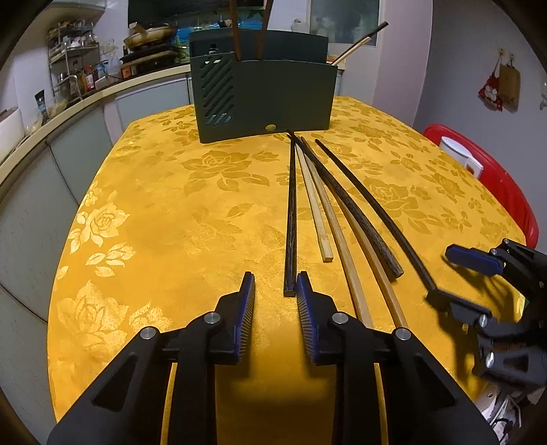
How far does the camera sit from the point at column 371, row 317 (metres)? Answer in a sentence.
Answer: From the lens, the point at column 371, row 317 is about 0.113 m away.
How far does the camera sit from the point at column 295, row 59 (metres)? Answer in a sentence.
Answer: From the lens, the point at column 295, row 59 is about 0.244 m away.
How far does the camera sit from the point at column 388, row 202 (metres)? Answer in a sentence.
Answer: From the lens, the point at column 388, row 202 is about 0.190 m away.
